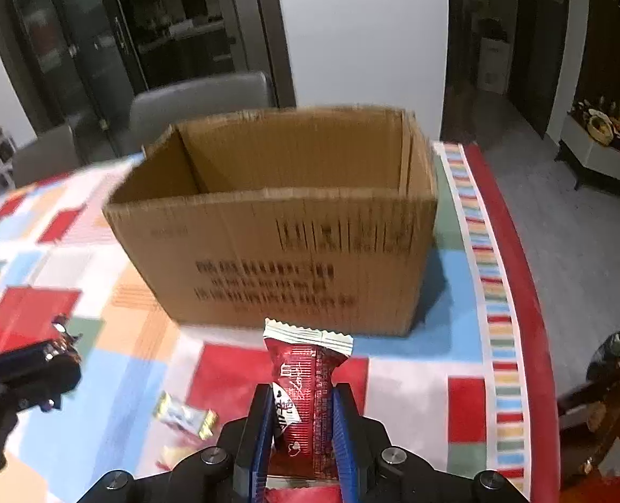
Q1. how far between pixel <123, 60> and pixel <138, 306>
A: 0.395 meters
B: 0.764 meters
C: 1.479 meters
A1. C: 1.479 meters

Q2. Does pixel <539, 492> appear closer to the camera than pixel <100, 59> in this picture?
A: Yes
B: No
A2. A: Yes

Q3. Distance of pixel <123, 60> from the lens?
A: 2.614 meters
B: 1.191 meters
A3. B: 1.191 meters

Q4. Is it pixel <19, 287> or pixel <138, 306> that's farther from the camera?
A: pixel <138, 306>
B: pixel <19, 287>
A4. B: pixel <19, 287>

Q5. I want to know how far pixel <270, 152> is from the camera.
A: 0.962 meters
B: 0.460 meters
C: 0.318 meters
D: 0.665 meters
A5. C: 0.318 meters

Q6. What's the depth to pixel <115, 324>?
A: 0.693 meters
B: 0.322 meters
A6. B: 0.322 meters

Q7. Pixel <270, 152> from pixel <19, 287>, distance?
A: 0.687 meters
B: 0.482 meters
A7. B: 0.482 meters

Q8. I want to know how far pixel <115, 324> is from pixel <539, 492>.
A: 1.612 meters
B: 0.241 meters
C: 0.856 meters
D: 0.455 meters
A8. D: 0.455 meters

